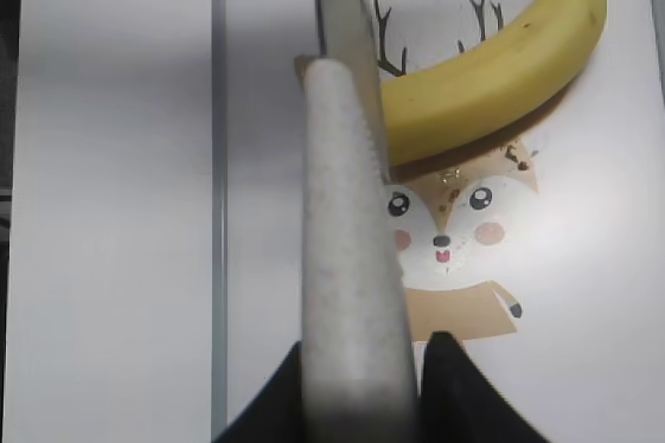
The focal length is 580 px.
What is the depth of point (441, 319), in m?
0.27
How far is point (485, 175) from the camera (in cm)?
27.6
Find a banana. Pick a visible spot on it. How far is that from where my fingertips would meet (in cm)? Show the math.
Where the fingertips would meet: at (375, 383), depth ≈ 12.1 cm
Banana: at (446, 106), depth ≈ 25.0 cm
Ahead = object depth - fingertip depth = 25.0 - 12.1 = 12.9 cm
Right of the fingertips ≈ 2.9 cm
Down from the fingertips ≈ -9.2 cm
Straight-line distance = √(ahead² + right² + down²) = √(12.9² + 2.9² + (-9.2)²) = 16.1 cm
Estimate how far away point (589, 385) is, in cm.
25.5
